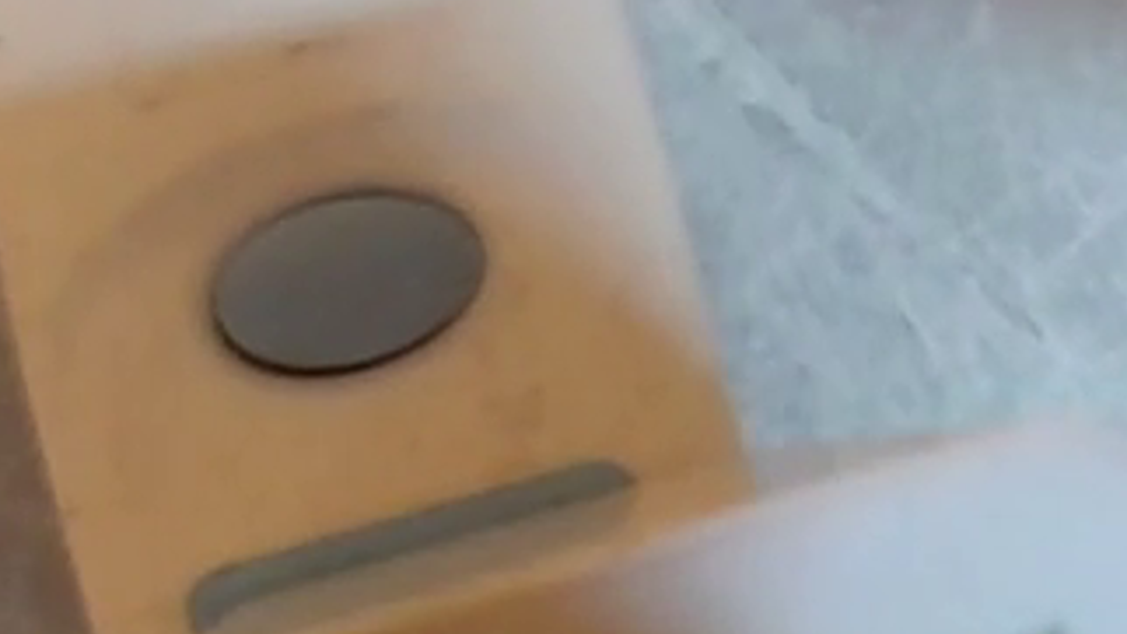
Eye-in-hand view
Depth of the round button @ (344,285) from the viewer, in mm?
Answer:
103 millimeters.
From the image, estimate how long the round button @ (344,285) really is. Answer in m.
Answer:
0.019 meters.
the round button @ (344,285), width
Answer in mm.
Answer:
13 millimeters.
